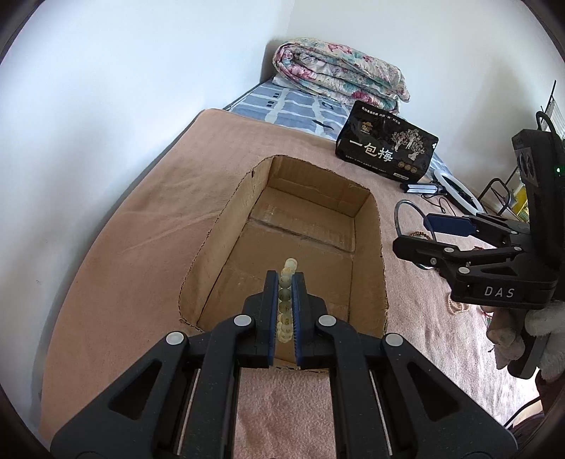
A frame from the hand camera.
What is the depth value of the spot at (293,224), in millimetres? I'd say 301 millimetres.
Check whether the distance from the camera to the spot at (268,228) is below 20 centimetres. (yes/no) no
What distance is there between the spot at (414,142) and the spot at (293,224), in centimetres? I get 37.2 centimetres.
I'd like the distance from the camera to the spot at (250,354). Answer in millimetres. The spot at (250,354) sits about 63 millimetres away.
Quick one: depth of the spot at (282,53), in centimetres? Estimated at 80.7 centimetres.
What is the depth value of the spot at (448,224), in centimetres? 17.2 centimetres or so.
